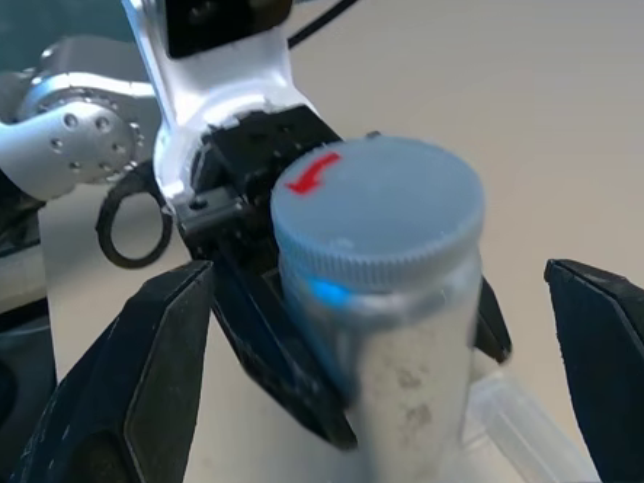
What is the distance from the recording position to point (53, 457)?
0.076 m

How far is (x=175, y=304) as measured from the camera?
0.104m

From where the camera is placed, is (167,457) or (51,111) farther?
(51,111)

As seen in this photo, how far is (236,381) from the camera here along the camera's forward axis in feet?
1.184

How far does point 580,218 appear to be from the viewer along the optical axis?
414 millimetres

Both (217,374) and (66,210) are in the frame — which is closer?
(217,374)

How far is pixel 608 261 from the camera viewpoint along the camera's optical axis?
0.382 metres

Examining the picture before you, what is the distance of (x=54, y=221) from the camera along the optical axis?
0.499 m

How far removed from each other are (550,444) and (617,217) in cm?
19.3

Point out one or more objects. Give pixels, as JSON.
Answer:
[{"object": "bottle", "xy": [397, 320]}]

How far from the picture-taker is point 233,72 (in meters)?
0.191

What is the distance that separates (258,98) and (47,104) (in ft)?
0.284

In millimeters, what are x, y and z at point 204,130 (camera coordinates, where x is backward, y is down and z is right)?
(-191, -37, -39)

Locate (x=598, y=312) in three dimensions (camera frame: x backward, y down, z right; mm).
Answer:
(-102, 13, 50)

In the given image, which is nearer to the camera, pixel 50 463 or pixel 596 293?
pixel 50 463

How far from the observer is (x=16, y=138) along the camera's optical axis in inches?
8.82

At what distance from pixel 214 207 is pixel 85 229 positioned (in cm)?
35.3
